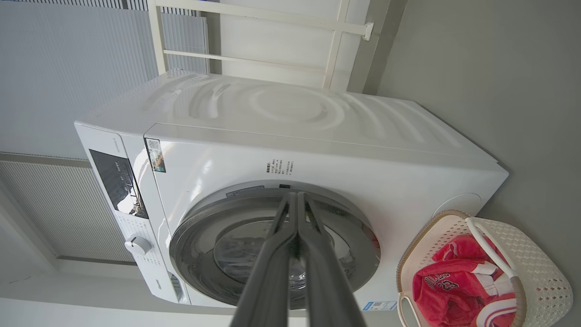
The distance from the camera to pixel (73, 116) is 131.5 centimetres.
The Euclidean distance from pixel (224, 155) to pixel (94, 160) measures 27.2 centimetres.
The z-distance from the camera to pixel (94, 160) is 43.2 centimetres.
Seen from the camera, pixel (224, 155) lies at a depth of 40.1 centimetres.
Pixel (358, 105) is at a depth of 65.9 centimetres.
In this image, the depth of pixel (460, 62) is roughly 63.0 centimetres.
Pixel (460, 62) lies at a distance from pixel (73, 116) of about 195.9 centimetres.
Looking at pixel (99, 243) and pixel (474, 40), the camera sits closer to pixel (474, 40).
